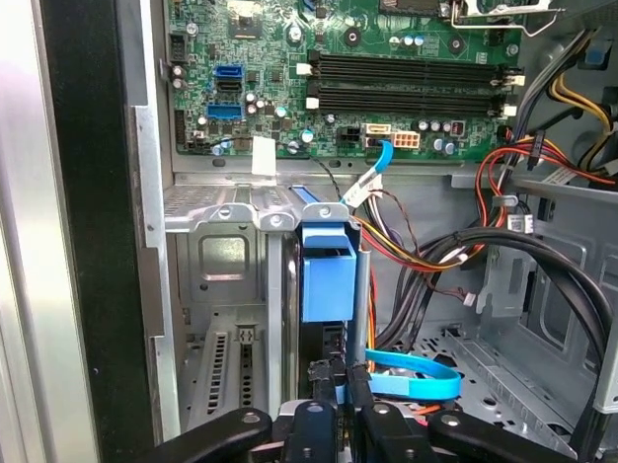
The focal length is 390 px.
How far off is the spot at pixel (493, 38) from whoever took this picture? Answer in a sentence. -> The spot at pixel (493, 38) is at a depth of 11.2 in.
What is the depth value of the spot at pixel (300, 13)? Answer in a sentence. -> From the viewpoint of this photo, the spot at pixel (300, 13) is 10.5 in away.
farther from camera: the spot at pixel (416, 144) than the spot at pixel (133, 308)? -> Yes.
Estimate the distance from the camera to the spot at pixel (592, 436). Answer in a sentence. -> From where the picture was taken, the spot at pixel (592, 436) is about 8.2 in away.
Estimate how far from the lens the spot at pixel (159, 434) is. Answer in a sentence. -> The range from the camera to the spot at pixel (159, 434) is 5.6 in.
